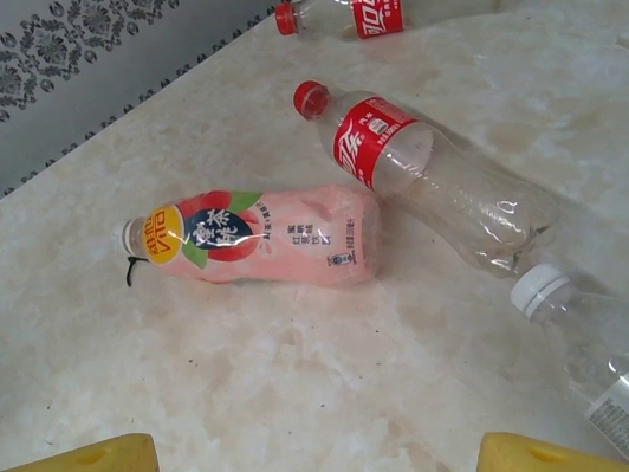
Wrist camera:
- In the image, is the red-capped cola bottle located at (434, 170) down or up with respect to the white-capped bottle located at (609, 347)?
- Up
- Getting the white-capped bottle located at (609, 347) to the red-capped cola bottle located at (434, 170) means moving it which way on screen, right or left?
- Left
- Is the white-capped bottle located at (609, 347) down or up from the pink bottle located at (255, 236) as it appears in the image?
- Down
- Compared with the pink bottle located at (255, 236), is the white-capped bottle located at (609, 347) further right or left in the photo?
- Right
